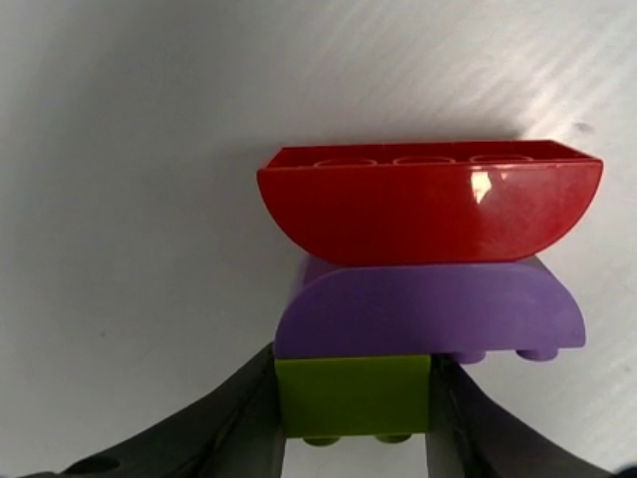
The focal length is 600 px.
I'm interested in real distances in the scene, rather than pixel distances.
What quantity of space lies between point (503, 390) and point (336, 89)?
3.78 inches

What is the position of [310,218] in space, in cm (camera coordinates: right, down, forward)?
(-0.1, -0.4, 11.2)

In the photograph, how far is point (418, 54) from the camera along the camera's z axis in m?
0.15

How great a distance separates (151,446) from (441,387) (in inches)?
2.14

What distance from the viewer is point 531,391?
6.55 inches

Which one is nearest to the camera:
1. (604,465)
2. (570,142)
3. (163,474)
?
(163,474)

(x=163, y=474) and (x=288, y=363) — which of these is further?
(x=288, y=363)

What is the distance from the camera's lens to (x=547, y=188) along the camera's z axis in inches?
4.16

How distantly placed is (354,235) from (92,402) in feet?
0.35

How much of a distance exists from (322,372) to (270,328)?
0.151 feet

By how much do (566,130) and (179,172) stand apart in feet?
0.32

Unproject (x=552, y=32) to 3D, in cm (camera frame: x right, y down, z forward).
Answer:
(5.6, -5.0, 14.3)

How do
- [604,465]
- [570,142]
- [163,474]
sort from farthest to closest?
[604,465] → [570,142] → [163,474]

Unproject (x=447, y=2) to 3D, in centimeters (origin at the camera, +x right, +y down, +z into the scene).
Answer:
(3.1, -5.6, 14.3)

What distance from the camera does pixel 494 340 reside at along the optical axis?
116 mm

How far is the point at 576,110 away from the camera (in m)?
0.15

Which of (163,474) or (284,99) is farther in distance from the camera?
(284,99)

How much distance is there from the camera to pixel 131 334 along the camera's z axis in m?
0.17

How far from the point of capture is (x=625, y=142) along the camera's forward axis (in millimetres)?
148

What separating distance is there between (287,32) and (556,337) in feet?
0.30

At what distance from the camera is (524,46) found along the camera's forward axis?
0.14m

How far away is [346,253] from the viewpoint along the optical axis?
0.374 ft

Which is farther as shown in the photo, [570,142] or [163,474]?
[570,142]
